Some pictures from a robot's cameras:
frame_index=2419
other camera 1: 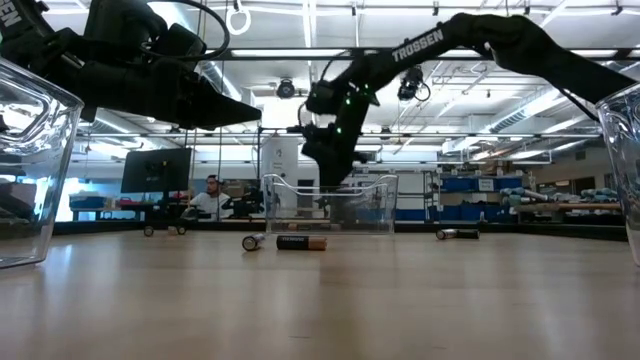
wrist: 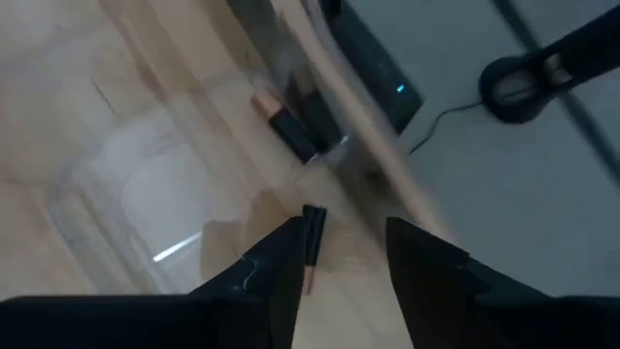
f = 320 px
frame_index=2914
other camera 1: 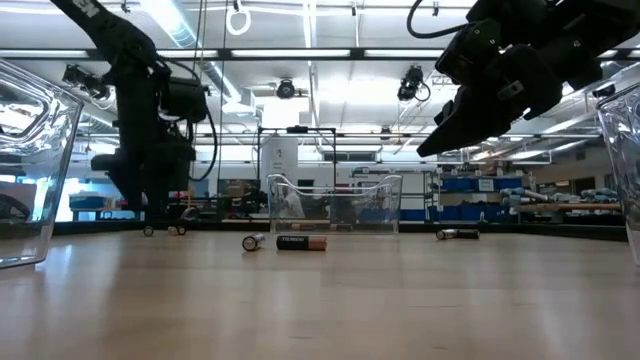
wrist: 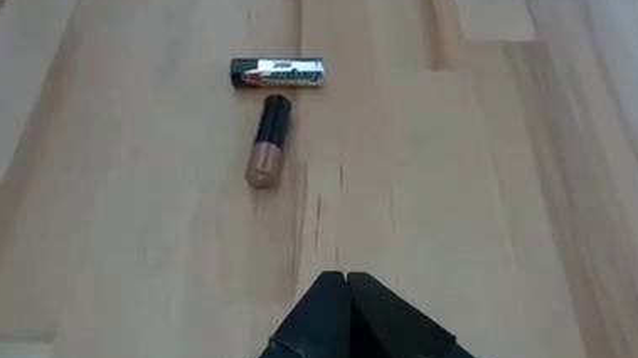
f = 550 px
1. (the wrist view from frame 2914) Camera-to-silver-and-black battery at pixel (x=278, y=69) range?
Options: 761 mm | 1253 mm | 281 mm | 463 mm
281 mm
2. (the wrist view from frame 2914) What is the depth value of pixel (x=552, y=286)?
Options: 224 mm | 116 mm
224 mm
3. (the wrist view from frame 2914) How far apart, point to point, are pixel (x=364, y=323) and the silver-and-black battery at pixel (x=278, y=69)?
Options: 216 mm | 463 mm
216 mm
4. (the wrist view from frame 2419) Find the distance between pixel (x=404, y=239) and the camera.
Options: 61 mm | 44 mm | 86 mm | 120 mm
86 mm
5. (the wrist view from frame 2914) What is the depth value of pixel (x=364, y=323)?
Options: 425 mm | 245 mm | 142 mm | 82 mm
82 mm
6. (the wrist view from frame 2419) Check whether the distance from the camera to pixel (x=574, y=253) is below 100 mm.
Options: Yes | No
No
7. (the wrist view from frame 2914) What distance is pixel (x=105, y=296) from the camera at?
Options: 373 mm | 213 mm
213 mm
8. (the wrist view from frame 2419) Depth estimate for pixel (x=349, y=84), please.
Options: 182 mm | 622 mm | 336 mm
182 mm
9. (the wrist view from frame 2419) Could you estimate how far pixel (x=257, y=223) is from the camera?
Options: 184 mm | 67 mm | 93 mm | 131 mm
184 mm
